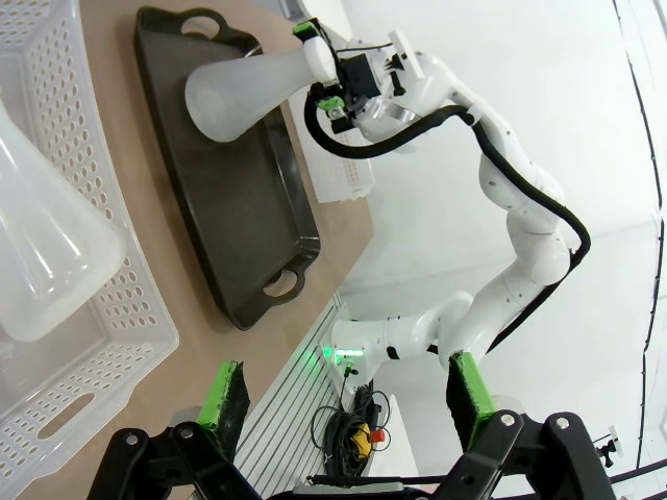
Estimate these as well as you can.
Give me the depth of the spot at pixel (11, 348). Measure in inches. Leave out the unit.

7.6

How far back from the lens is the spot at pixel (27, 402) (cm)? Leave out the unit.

19.2

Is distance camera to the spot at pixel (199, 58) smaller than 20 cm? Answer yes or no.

no

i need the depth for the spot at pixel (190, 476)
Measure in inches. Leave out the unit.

3.4

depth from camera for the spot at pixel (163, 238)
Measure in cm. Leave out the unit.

35.9

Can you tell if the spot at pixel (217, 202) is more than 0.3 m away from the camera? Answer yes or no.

yes

